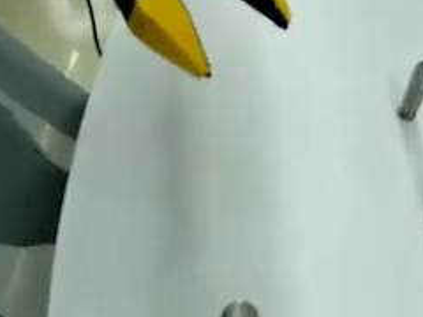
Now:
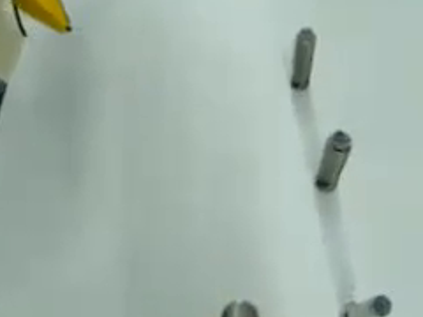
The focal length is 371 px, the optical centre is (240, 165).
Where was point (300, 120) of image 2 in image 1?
[408, 150]
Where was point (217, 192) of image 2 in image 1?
[334, 222]
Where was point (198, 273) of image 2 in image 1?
[316, 304]
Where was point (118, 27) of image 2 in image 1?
[213, 41]
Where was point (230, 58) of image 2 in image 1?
[335, 84]
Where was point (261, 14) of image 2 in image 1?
[360, 40]
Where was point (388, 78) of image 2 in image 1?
out of view
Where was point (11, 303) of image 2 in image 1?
out of view
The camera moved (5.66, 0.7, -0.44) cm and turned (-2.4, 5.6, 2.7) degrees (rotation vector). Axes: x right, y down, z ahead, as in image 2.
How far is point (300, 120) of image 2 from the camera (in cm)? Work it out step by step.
Match in image 1: (408, 150)
Lens distortion: too large to triangulate
Estimated depth ≈ 27.9 cm
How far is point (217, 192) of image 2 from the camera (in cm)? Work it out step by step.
Match in image 1: (334, 222)
Lens distortion: small
Without the rotation = (334, 222) rotated by (2.4, -5.6, -2.7) degrees = (298, 202)
Parallax in x = 298 - 217 = 81 px
Pixels from centre = 298 - 240 = 58 px
Depth = (focal length · move right - pixels from centre · move ahead) / parallax = (371 · 5.66 - 58 · (-0.44)) / 81 = (2099.86 - (-25.52)) / 81 = 2125.38 / 81 = 26.2 cm
